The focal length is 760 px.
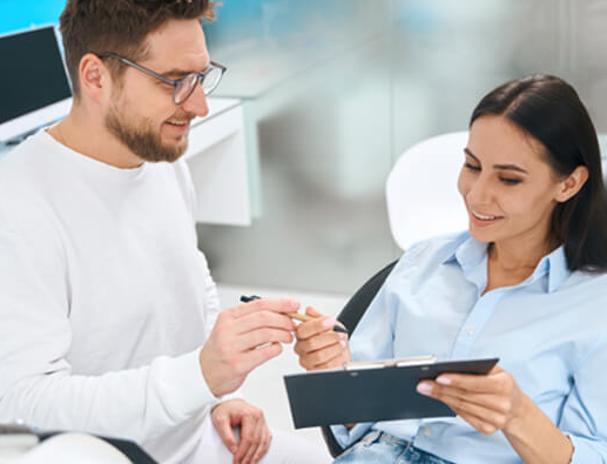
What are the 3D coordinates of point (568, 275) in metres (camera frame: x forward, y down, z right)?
(1.37, 0.08, 0.47)

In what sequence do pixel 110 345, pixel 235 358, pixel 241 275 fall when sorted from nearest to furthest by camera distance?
pixel 235 358 → pixel 110 345 → pixel 241 275

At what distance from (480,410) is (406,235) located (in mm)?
1284

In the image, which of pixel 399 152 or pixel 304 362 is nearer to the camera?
pixel 304 362

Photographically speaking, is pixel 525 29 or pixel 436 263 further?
pixel 525 29

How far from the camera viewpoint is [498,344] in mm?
1331

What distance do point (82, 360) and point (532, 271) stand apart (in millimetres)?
846

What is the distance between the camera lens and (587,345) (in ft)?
4.11

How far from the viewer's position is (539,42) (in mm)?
2816

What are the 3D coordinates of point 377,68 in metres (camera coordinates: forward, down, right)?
(3.04, -0.65, 0.29)

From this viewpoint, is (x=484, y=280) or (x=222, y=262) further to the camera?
(x=222, y=262)

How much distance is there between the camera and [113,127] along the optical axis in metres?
1.41

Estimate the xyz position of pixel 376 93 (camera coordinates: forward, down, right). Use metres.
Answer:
(3.08, -0.56, 0.29)

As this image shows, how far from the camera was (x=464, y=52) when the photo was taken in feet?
9.54

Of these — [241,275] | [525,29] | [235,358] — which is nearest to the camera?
[235,358]

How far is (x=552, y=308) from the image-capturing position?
4.38ft

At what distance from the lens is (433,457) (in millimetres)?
1318

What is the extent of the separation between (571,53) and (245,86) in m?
1.34

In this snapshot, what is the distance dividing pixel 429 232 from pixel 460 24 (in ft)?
3.14

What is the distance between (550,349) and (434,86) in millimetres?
1862

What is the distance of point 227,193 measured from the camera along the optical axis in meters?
3.42

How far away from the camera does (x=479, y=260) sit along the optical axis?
1.48 metres

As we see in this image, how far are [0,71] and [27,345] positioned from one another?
5.70ft
